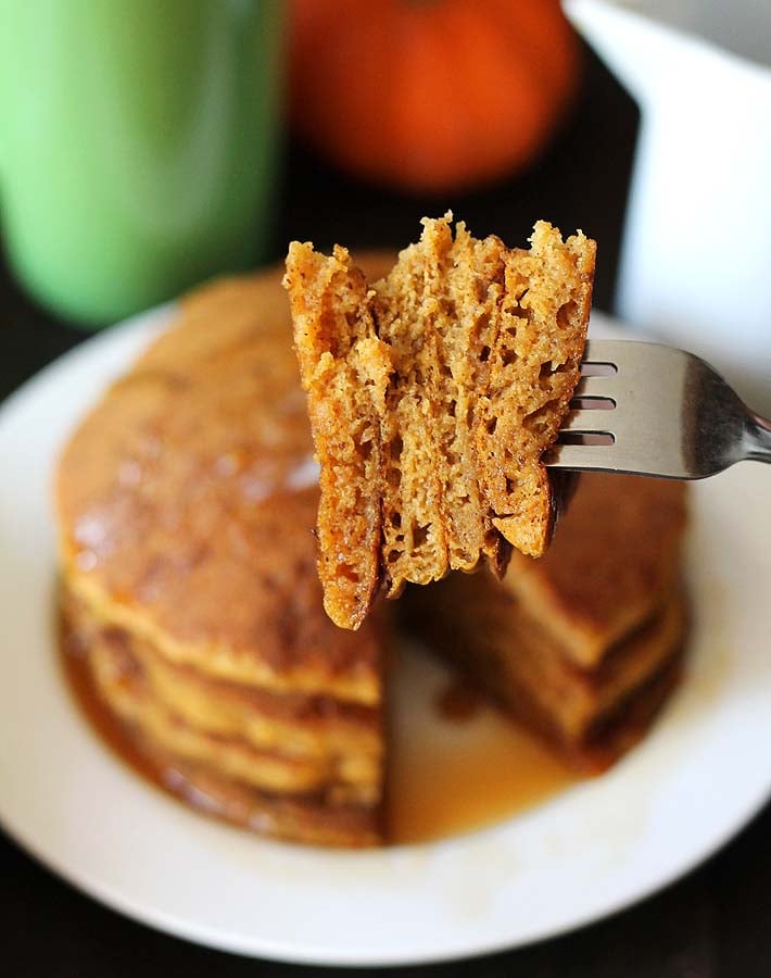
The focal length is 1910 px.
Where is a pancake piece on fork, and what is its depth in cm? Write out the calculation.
Location: (438, 403)
Endpoints: (356, 625), (483, 240)
Size in the image = √((483 − 356)² + (625 − 240)²) = 405 px
Real size ≈ 5.5 cm
Depth = focal length × real size ÷ size in the image = 1910 × 5.5 ÷ 405 = 25.9 cm
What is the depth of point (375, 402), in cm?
25.7
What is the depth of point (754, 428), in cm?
26.8
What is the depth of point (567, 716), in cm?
35.4
